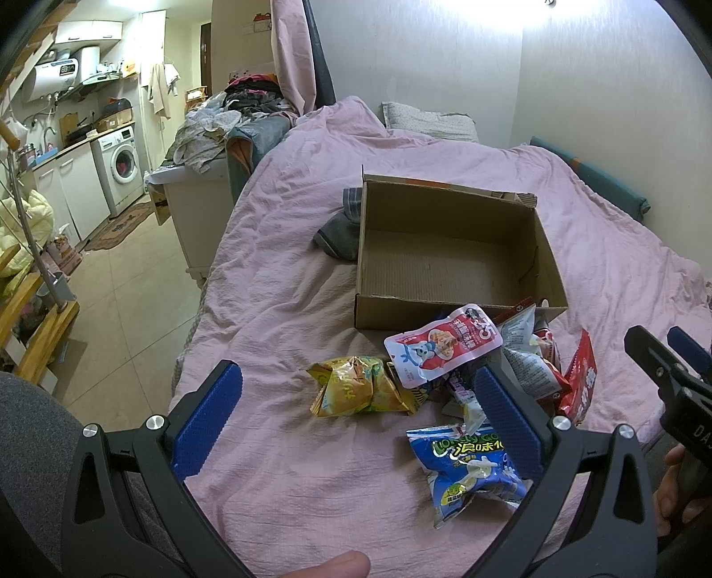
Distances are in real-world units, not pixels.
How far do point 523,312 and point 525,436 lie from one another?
0.222 m

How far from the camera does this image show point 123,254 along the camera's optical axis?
1299mm

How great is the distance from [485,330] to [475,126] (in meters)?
1.842

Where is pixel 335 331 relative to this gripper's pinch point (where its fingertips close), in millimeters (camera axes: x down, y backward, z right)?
(23, -212, -28)

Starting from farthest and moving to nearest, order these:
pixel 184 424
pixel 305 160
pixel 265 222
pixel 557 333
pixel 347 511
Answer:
pixel 305 160 → pixel 265 222 → pixel 557 333 → pixel 347 511 → pixel 184 424

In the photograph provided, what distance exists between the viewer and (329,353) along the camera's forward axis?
1.032ft

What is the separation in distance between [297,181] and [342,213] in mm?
154

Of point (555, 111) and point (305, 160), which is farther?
point (555, 111)

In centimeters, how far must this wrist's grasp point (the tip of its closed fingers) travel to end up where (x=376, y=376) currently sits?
11.6

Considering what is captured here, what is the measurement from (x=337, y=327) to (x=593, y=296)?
1.657ft

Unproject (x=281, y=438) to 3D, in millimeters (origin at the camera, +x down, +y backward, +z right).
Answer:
(150, -233, -75)

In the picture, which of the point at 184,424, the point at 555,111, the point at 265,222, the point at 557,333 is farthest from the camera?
the point at 555,111

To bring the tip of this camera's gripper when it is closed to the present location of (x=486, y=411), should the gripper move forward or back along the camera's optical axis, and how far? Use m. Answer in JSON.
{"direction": "back", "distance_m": 0.039}

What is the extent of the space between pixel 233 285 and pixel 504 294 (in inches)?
16.73

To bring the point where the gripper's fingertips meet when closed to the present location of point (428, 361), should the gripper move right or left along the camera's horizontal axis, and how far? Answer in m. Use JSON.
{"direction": "right", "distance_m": 0.065}

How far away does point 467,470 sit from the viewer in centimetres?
17.0

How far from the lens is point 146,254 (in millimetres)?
1290

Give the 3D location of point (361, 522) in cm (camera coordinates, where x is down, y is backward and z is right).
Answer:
(19.8, -16.6, 0.3)

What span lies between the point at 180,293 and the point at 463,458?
1.255 meters

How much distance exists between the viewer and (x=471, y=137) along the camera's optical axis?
1423mm

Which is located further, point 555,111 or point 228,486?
point 555,111

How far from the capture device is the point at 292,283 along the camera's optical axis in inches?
15.99

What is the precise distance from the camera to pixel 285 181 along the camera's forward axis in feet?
1.854

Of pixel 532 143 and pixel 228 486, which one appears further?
pixel 532 143

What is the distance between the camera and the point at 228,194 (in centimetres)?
75.2

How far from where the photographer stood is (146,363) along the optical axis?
2.563ft

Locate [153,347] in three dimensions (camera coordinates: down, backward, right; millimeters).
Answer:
(241, -842, -806)
